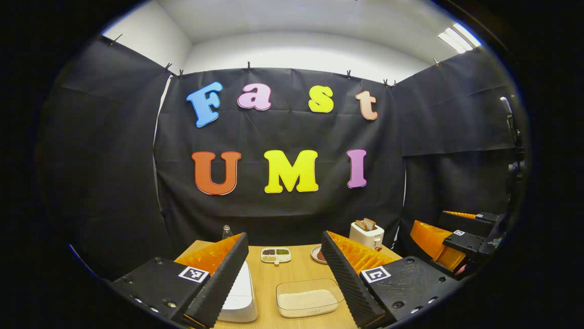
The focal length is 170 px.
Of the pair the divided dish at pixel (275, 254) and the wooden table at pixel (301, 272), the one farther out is the divided dish.
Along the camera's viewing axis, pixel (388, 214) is 961 mm out.
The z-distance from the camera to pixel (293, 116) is 1002 mm.
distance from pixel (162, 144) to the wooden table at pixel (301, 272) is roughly 1149 mm
